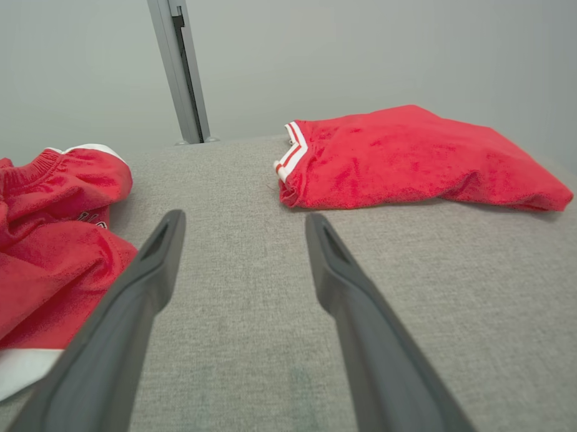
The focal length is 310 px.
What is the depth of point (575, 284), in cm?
17.4
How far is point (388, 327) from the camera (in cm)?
6.7
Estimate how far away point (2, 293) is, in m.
0.151
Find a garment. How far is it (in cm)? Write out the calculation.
Position in the image: (396, 155)
Edges: (283, 156), (531, 158)
Size in the image = sqrt((531 - 283)^2 + (158 - 156)^2) = 248 px
Actual size ≈ 20.4 cm
Depth = focal length * actual size / size in the image = 310 * 20.4 / 248 = 25.5 cm
